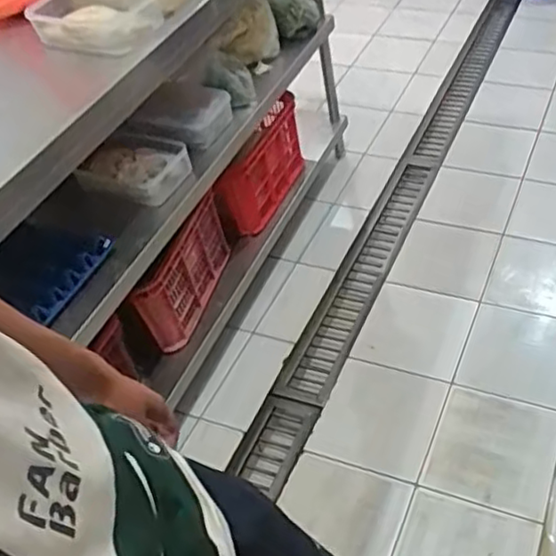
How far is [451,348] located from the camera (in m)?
1.79

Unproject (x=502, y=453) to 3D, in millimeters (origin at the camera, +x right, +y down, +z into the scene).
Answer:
(565, 441, 1509)

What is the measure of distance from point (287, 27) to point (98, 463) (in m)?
2.03

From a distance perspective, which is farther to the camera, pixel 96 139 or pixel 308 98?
pixel 308 98

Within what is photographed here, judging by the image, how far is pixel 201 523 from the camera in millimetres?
489

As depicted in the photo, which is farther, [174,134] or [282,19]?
[282,19]

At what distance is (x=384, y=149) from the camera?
8.760ft

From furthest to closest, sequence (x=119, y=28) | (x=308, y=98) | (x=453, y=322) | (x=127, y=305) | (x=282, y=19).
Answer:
(x=308, y=98) → (x=282, y=19) → (x=453, y=322) → (x=127, y=305) → (x=119, y=28)

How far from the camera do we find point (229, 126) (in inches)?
68.56

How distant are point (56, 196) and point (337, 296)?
84.8 cm

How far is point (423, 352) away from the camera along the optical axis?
1.79 m

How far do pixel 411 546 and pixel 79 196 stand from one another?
1141 millimetres

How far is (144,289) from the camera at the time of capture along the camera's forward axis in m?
1.59

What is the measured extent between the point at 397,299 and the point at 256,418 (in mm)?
572

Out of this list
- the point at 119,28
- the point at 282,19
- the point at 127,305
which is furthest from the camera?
the point at 282,19

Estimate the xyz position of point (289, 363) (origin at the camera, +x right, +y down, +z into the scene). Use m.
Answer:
(0.045, 0.253, 1.875)

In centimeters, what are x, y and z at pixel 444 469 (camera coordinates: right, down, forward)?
(41.1, 47.0, 149.4)

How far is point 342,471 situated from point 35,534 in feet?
4.46

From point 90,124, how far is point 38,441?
179.1 cm

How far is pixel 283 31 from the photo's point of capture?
218.5 centimetres

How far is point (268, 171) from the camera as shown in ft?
6.78

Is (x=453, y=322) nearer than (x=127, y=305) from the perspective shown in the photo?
No

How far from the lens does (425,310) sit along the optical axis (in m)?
1.92
